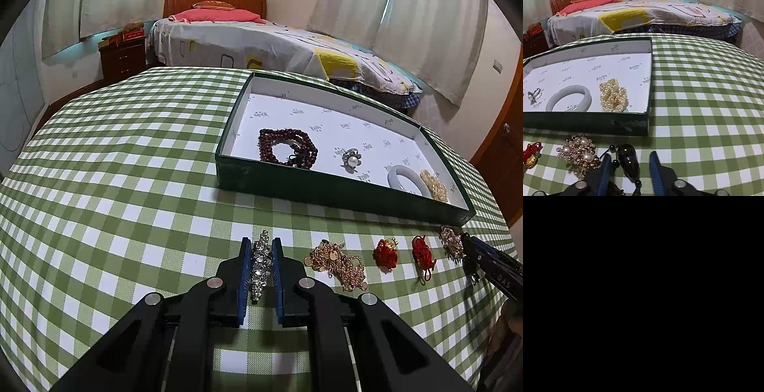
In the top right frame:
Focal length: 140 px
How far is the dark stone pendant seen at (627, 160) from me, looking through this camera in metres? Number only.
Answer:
0.111
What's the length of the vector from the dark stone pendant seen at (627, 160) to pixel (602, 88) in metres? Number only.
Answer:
0.103
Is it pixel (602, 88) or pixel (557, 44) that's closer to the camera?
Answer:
pixel (602, 88)
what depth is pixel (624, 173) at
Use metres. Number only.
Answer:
0.113
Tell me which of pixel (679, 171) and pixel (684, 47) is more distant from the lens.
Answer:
pixel (684, 47)
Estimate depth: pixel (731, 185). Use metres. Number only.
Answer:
0.096
